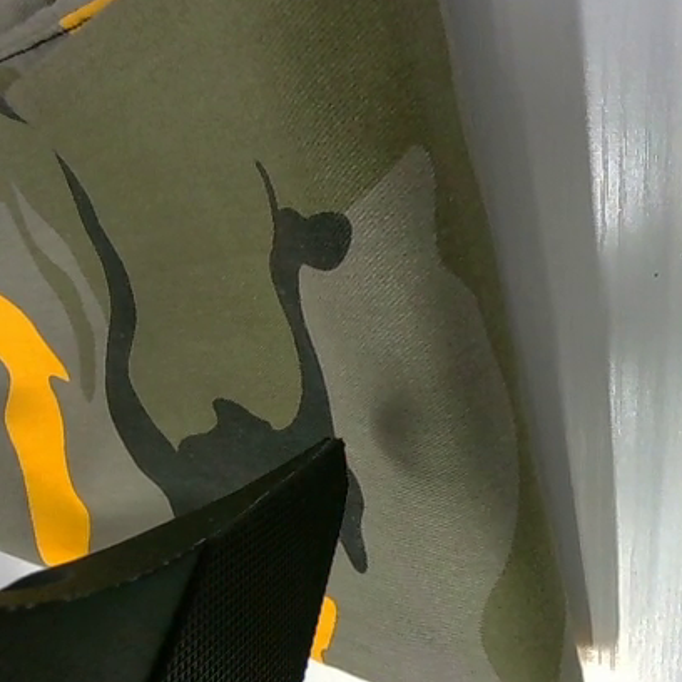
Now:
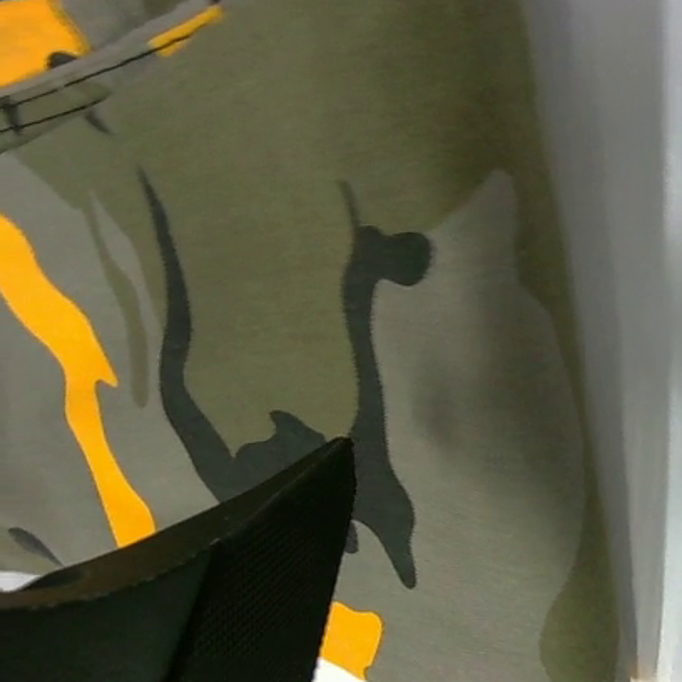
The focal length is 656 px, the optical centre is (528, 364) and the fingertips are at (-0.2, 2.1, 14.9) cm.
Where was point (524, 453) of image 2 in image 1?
[455, 437]
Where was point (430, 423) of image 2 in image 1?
[369, 408]
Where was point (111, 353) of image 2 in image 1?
[57, 348]
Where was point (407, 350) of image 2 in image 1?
[337, 334]
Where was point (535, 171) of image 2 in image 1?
[455, 148]
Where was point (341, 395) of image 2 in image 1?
[285, 380]
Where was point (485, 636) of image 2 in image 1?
[430, 621]
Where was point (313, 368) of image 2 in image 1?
[256, 353]
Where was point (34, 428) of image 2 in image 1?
out of view
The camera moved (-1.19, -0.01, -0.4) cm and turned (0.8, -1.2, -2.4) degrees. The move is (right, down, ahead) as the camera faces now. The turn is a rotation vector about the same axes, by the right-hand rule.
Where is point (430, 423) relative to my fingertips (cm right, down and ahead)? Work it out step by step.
In image 1: (369, 408)
Lens distortion: small
With the camera's turn undone = (369, 408) rotated by (-0.8, 1.2, 2.4) degrees = (381, 411)
Disparity in x = 381 - 430 = -49 px
Pixels from centre = 381 - 528 = -147 px
Depth = (focal length * move right - pixels from centre * move ahead) / disparity = (656 * (-1.19) - (-147) * (-0.4)) / (-49) = (-780.64 - 58.8) / (-49) = -839.44 / (-49) = 17.1 cm
Right of the camera = (x - centre x) * depth / focal length = (430 - 528) * 17.1 / 656 = -2.6 cm
Down from the camera = (y - centre y) * depth / focal length = (423 - 364) * 17.1 / 656 = 1.5 cm
Offset = (right, down, depth) - fingertips = (-2.6, 1.5, 17.1) - (-0.2, 2.1, 14.9) = (-2.4, -0.6, 2.2) cm
If I closed now, would that point be between the fingertips? no
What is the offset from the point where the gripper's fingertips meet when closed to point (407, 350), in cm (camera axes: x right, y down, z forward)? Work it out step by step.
In image 1: (337, 334)
Lens distortion: small
With the camera's turn undone = (337, 334) rotated by (-0.8, 1.2, 2.4) degrees = (353, 336)
Disparity in x = 353 - 407 = -54 px
Pixels from centre = 353 - 528 = -175 px
Depth = (focal length * move right - pixels from centre * move ahead) / disparity = (656 * (-1.19) - (-175) * (-0.4)) / (-54) = (-780.64 - 70) / (-54) = -850.64 / (-54) = 15.8 cm
Right of the camera = (x - centre x) * depth / focal length = (407 - 528) * 15.8 / 656 = -2.9 cm
Down from the camera = (y - centre y) * depth / focal length = (350 - 364) * 15.8 / 656 = -0.3 cm
Offset = (right, down, depth) - fingertips = (-2.9, -0.3, 15.8) - (-0.2, 2.1, 14.9) = (-2.7, -2.4, 0.9) cm
If I closed now, would that point be between the fingertips? no
